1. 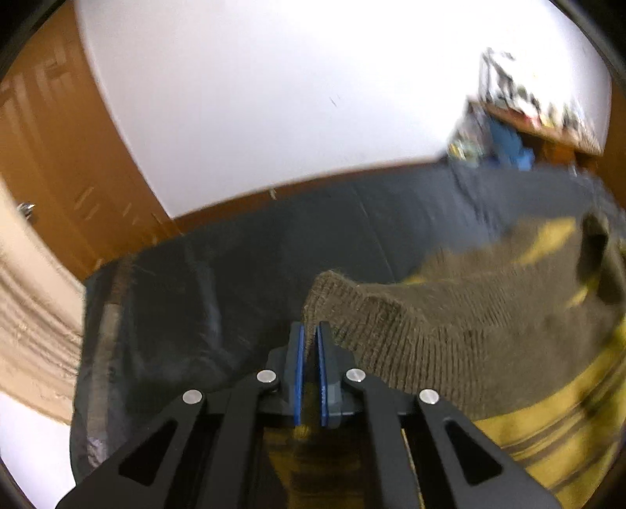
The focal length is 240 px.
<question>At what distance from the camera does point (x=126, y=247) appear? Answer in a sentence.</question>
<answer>The range from the camera to point (x=126, y=247) is 97.7 cm.</answer>
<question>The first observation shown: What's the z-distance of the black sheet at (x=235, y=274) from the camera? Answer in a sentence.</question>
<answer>The range from the camera to the black sheet at (x=235, y=274) is 23.6 cm.</answer>
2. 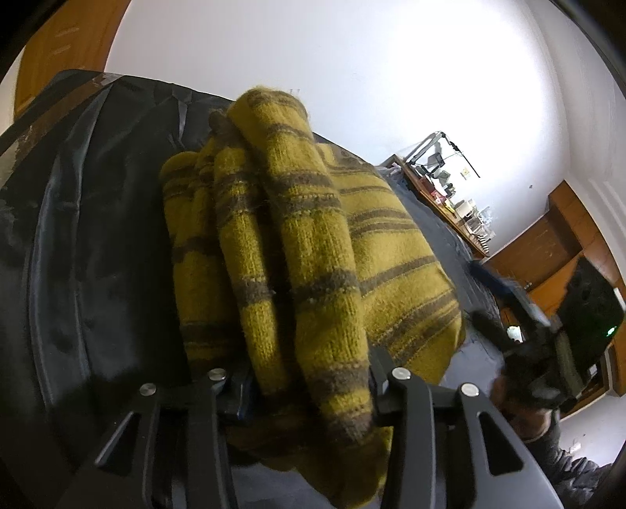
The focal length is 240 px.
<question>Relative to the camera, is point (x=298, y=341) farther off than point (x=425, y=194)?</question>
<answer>no</answer>
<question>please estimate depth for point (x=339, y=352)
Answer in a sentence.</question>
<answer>Measured from the camera, point (x=339, y=352) is 7.0 cm away.</answer>
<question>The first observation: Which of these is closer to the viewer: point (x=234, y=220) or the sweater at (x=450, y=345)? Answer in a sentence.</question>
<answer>Of point (x=234, y=220) and the sweater at (x=450, y=345), nearest the camera position is the sweater at (x=450, y=345).</answer>
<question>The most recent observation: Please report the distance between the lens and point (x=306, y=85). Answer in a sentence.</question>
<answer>Along the camera's viewing axis, point (x=306, y=85) is 114.2 cm out.</answer>
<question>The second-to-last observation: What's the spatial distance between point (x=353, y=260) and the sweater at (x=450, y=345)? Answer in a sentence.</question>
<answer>The direct distance between point (x=353, y=260) and the sweater at (x=450, y=345) works out to 11.9 cm.</answer>
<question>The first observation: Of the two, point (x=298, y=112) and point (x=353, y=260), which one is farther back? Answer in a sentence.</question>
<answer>Checking point (x=298, y=112) against point (x=353, y=260), the farther from the camera turns out to be point (x=298, y=112).</answer>
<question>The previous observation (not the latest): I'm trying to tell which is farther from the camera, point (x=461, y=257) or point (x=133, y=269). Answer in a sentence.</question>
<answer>Between point (x=461, y=257) and point (x=133, y=269), the more distant from the lens is point (x=133, y=269).</answer>
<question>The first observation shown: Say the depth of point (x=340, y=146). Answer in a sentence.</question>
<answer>The z-distance from the camera to point (x=340, y=146) is 129.9 cm.</answer>
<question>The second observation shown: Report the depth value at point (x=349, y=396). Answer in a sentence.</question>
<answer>The camera is separated from point (x=349, y=396) by 6.6 cm.</answer>
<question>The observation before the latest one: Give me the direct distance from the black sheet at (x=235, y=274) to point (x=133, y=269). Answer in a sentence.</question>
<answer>Going straight from the black sheet at (x=235, y=274) to point (x=133, y=269) covers 17.6 cm.</answer>
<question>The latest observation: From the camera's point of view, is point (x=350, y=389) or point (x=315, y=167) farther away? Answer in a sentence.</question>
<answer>Depth comparison of point (x=315, y=167) and point (x=350, y=389): the farther is point (x=315, y=167).</answer>
